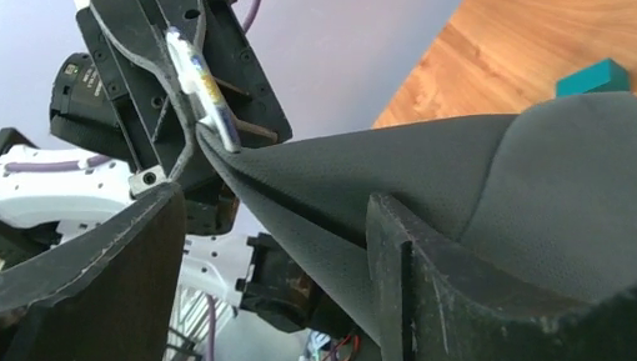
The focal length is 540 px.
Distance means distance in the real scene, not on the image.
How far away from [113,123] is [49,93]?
485 millimetres

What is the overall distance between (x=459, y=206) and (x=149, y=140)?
0.468 feet

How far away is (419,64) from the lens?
743 mm

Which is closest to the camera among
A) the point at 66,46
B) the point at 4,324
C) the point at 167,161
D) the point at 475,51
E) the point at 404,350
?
the point at 4,324

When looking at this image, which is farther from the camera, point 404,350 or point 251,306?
point 251,306

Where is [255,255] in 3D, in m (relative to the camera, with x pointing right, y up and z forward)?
(-0.064, -0.074, 0.548)

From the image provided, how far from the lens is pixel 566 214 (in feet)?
0.573

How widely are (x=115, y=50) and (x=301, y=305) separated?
0.365 metres

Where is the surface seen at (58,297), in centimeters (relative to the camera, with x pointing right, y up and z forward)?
(-3.6, -1.6, 7.4)

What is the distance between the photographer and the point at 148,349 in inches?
4.58

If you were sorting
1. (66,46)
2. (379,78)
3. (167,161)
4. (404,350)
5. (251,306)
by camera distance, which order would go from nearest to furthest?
(404,350) → (167,161) → (251,306) → (66,46) → (379,78)

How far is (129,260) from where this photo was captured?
10.2cm

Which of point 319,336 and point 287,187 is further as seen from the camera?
point 319,336

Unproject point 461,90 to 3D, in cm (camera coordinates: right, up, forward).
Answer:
(16.8, 10.7, 63.3)

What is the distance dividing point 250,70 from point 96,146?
5.88 inches

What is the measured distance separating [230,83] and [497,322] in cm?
20.9

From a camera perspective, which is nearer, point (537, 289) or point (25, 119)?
point (537, 289)

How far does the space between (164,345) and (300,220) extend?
5.0cm

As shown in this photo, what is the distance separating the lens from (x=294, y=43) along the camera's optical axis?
762 mm

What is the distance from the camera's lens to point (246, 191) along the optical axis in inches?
6.16

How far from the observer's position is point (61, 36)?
69.2cm

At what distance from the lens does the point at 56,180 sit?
42.7cm

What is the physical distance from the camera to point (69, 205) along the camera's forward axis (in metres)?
0.432
